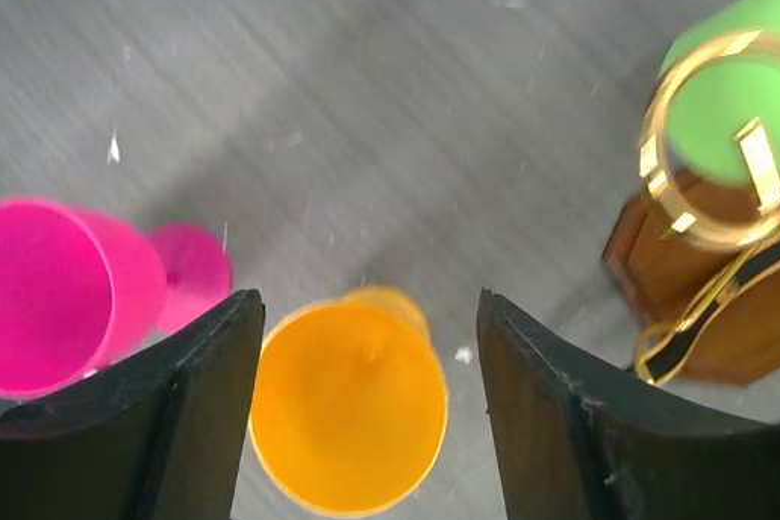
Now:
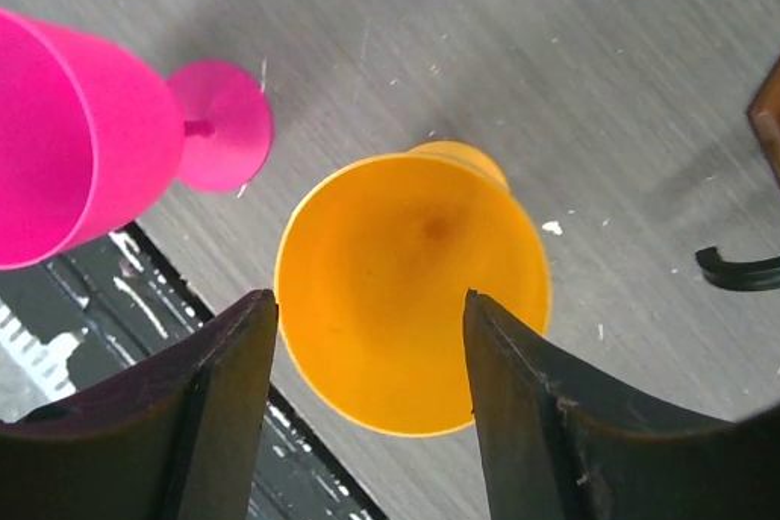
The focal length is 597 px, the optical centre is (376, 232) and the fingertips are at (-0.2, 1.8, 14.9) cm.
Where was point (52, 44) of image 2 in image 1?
[86, 226]
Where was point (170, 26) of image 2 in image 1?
[147, 197]
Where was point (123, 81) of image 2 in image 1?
[130, 247]
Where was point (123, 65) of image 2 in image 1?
[130, 236]
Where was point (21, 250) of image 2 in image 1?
[43, 379]
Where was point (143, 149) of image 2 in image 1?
[141, 298]
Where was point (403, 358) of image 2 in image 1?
[342, 460]
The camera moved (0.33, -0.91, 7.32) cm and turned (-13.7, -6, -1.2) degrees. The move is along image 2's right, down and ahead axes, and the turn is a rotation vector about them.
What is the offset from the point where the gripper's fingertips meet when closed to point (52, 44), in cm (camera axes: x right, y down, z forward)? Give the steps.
Match in image 1: (86, 226)
Lens distortion: small
Corrected for the turn = (86, 226) rotated by (13.7, 6, 1.2) degrees = (154, 78)
Parallax in x = 154 - 52 = 102 px
Pixels from centre = 154 - 376 = -222 px
Depth = (focal length * move right - pixels from centre * move ahead) / parallax = (597 * 0.33 - (-222) * 7.32) / 102 = (197.01 - (-1625.04)) / 102 = 1822.05 / 102 = 17.9 cm
Right of the camera = (x - centre x) * depth / focal length = (52 - 376) * 17.9 / 597 = -9.7 cm
Down from the camera = (y - centre y) * depth / focal length = (44 - 232) * 17.9 / 597 = -5.6 cm
From the fingertips = (right, down, depth) - fingertips = (-9.7, -5.6, 17.9) - (-0.2, 1.8, 14.9) = (-9.5, -7.4, 3.0) cm
Between the fingers? no
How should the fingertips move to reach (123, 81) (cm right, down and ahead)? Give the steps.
Match in image 1: (130, 247)
Lens distortion: small
Corrected for the turn = (130, 247) rotated by (13.7, 6, 1.2) degrees = (197, 100)
Parallax in x = 197 - 123 = 74 px
Pixels from centre = 197 - 376 = -179 px
Depth = (focal length * move right - pixels from centre * move ahead) / parallax = (597 * 0.33 - (-179) * 7.32) / 74 = (197.01 - (-1310.28)) / 74 = 1507.29 / 74 = 20.4 cm
Right of the camera = (x - centre x) * depth / focal length = (123 - 376) * 20.4 / 597 = -8.6 cm
Down from the camera = (y - centre y) * depth / focal length = (81 - 232) * 20.4 / 597 = -5.2 cm
From the fingertips = (right, down, depth) - fingertips = (-8.6, -5.2, 20.4) - (-0.2, 1.8, 14.9) = (-8.4, -7.0, 5.5) cm
Between the fingers? no
